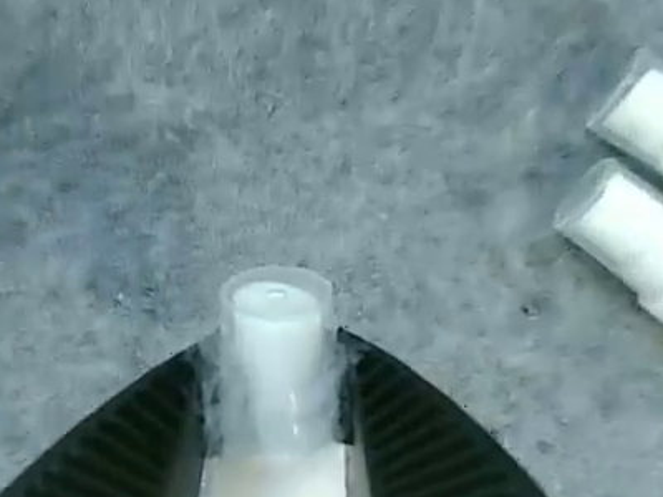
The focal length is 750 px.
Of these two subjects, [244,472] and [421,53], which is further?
[421,53]

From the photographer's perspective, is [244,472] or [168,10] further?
[168,10]

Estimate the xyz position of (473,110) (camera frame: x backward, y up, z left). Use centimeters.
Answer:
(-15.9, 2.9, -2.9)

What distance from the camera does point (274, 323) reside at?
11.7 cm

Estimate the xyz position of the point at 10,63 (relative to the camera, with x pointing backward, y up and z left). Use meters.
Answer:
(-0.163, 0.041, 0.071)

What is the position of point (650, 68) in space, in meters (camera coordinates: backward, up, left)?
(-0.147, 0.034, -0.060)

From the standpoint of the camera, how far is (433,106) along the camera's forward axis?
15.9cm

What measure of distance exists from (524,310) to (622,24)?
2.43 inches

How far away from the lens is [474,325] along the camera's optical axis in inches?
6.68

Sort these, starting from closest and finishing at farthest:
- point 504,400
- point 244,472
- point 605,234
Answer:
point 244,472, point 605,234, point 504,400

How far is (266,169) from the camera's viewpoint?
16.5cm

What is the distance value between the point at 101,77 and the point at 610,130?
107 mm

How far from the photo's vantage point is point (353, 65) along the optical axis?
0.158 meters

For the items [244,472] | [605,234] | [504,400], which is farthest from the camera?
[504,400]

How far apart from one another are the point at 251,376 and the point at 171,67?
0.249 feet

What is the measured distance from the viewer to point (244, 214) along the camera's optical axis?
0.167 meters

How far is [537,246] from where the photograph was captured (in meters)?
0.165

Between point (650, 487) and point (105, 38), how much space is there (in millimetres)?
158

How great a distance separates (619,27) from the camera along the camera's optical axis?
0.154 m

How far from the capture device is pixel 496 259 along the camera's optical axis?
16.6 centimetres

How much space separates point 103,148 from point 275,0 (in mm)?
50

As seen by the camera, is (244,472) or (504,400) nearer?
(244,472)

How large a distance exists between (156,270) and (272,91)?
4.9 centimetres
